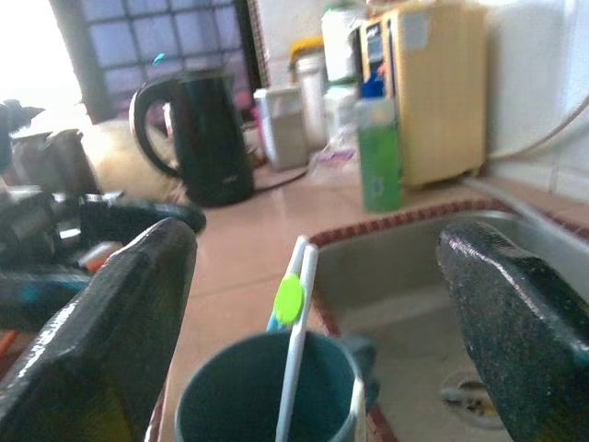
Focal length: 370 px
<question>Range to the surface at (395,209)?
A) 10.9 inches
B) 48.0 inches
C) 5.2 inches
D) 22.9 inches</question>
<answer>D</answer>
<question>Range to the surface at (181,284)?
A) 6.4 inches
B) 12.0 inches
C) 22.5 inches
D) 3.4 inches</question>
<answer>D</answer>
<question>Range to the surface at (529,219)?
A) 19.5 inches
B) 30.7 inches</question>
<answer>A</answer>
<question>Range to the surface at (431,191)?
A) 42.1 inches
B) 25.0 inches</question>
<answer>B</answer>
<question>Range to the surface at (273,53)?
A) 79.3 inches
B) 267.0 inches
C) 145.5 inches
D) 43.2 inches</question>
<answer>D</answer>
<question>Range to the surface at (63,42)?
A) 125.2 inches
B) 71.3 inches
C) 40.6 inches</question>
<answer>C</answer>
